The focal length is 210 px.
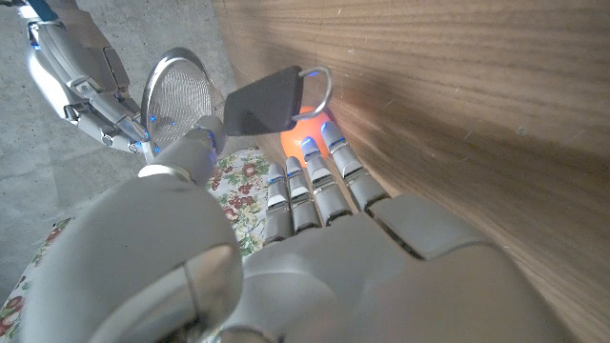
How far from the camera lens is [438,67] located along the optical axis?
14.1 cm

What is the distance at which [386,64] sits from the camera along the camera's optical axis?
0.178 m

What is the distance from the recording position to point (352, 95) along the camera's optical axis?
0.766 ft

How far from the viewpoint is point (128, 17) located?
0.719 m

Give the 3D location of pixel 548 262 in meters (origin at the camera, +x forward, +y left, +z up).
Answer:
(0.124, -0.144, -0.046)

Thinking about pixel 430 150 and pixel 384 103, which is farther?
pixel 384 103

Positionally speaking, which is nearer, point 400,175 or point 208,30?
point 400,175

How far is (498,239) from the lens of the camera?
146mm

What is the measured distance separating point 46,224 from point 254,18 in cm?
113.7

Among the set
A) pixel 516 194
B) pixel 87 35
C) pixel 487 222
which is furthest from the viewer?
pixel 87 35

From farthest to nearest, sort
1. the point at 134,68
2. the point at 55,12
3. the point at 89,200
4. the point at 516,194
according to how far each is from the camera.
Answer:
the point at 89,200 → the point at 134,68 → the point at 55,12 → the point at 516,194

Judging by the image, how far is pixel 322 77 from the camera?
0.276 m

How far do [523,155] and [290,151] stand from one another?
8.28 inches

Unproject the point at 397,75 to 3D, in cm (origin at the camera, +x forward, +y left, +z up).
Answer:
(17.2, -7.9, 7.4)

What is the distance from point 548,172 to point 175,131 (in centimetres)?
36.1

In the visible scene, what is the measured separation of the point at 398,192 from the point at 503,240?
88mm

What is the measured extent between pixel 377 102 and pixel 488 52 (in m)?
0.092

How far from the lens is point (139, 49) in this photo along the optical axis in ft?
2.517

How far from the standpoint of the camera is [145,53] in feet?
2.554

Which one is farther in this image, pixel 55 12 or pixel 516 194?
pixel 55 12

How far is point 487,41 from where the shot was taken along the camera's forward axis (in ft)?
0.372

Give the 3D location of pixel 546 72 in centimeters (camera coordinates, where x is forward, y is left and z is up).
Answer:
(9.9, -11.4, 4.4)

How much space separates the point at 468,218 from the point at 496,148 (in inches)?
2.19
